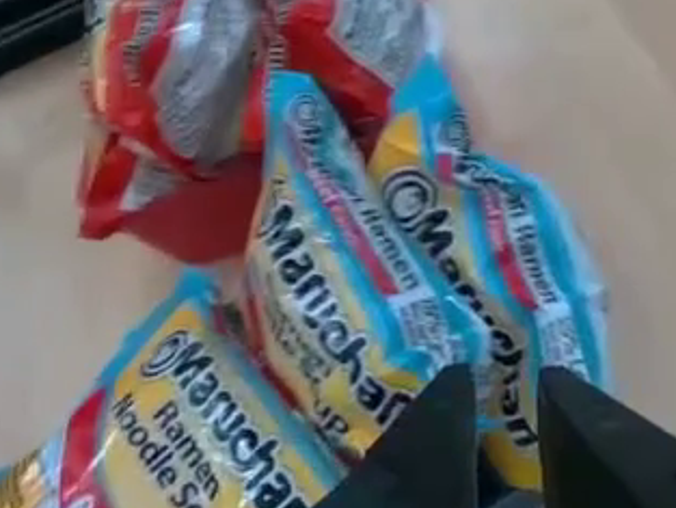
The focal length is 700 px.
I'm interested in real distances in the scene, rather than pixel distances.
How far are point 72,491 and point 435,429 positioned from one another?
0.584 ft

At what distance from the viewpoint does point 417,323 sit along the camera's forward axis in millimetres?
190

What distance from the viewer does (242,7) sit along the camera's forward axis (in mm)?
309

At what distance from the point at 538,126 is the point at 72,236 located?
0.936 feet

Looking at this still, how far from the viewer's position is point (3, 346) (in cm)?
42.8

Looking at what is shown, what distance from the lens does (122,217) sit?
1.123 ft

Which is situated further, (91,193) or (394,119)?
(91,193)

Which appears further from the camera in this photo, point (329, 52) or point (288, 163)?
point (329, 52)

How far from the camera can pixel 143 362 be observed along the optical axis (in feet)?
0.809

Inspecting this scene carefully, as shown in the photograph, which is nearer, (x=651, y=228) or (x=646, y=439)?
(x=646, y=439)

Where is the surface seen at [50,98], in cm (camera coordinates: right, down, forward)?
(-19.9, -10.9, 53.5)

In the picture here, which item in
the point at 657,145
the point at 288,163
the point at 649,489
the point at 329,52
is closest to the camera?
the point at 649,489

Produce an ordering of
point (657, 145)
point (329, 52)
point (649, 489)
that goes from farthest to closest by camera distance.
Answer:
1. point (657, 145)
2. point (329, 52)
3. point (649, 489)

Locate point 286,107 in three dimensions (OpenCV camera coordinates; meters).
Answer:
(-0.015, -0.045, 0.224)

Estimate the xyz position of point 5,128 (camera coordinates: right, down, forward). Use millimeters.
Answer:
(-230, -87, 537)

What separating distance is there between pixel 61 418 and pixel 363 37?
0.249m

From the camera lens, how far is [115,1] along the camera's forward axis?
0.294 metres

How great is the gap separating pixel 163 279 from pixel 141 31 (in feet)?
0.529

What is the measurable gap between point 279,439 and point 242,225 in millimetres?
180

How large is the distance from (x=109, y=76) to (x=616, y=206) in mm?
226

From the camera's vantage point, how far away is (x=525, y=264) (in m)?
0.192

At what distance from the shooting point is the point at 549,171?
1.141 ft

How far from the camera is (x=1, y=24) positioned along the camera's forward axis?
0.584 m
